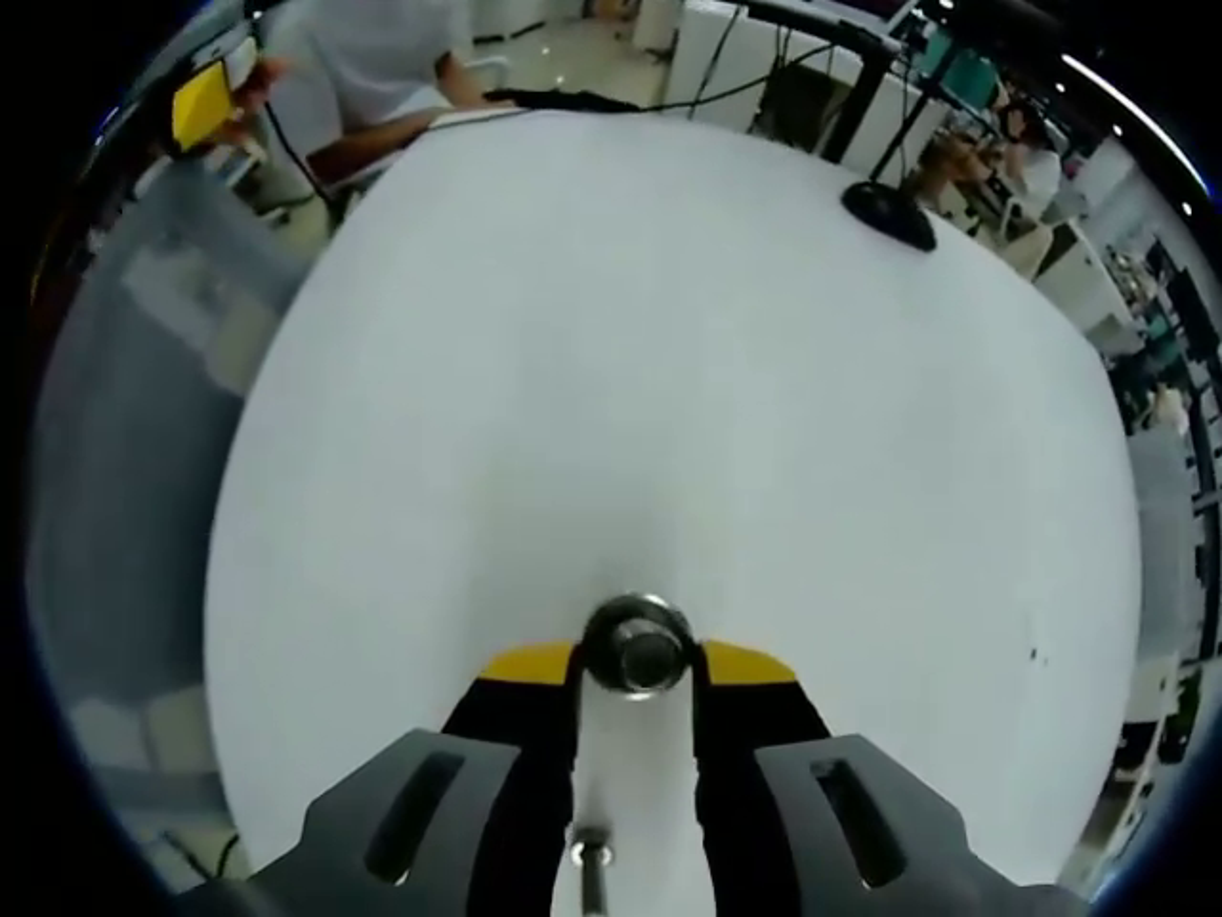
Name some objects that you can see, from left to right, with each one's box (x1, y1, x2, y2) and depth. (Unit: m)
1. yellow object: [479, 642, 573, 686], 0.086 m
2. yellow object: [701, 640, 796, 686], 0.087 m
3. black round stand base: [842, 181, 938, 252], 0.243 m

